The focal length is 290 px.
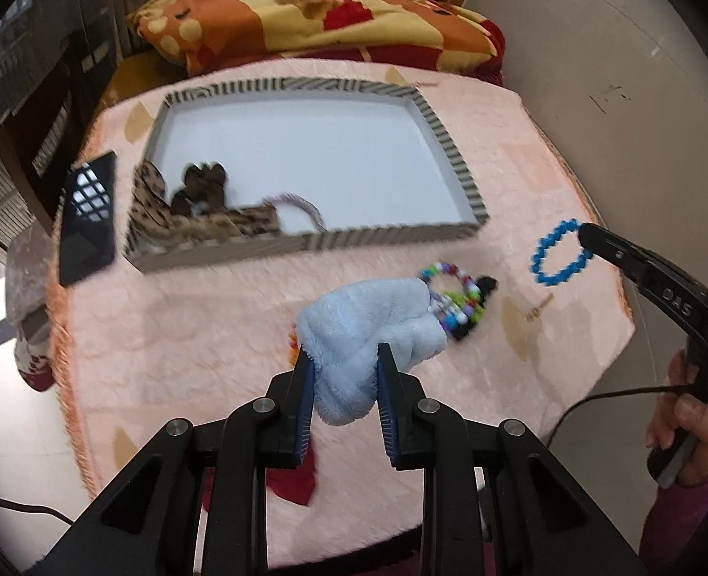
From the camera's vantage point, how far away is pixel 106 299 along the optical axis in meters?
0.181

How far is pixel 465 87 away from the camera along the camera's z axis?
1.315 ft

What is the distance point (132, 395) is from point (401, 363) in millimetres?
207

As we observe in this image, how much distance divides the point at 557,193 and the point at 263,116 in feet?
1.539

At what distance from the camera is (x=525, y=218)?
0.332m

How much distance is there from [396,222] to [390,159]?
0.284 ft

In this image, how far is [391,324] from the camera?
11.7 cm

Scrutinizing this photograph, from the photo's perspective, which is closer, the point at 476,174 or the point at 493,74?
the point at 476,174

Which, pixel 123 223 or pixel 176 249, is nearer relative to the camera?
pixel 176 249

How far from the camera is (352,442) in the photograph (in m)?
0.196

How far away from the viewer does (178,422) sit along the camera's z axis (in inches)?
2.53

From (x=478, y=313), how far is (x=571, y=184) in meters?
0.419

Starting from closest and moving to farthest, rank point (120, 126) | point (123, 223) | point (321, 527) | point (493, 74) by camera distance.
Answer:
point (321, 527) < point (123, 223) < point (120, 126) < point (493, 74)

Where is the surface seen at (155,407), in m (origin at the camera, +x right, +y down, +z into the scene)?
(-0.152, 0.093, 0.168)

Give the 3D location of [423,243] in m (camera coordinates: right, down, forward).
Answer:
(0.067, -0.043, 0.271)

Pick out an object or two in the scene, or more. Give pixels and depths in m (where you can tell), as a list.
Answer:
- pink quilted bedspread (217, 315): 0.206 m
- striped tray (449, 142): 0.290 m
- blue bracelet (556, 259)
- fluffy blue scrunchie (370, 324): 0.110 m
- phone (86, 226)

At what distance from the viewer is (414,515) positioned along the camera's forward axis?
0.183 meters

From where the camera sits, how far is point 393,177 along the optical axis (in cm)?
29.0
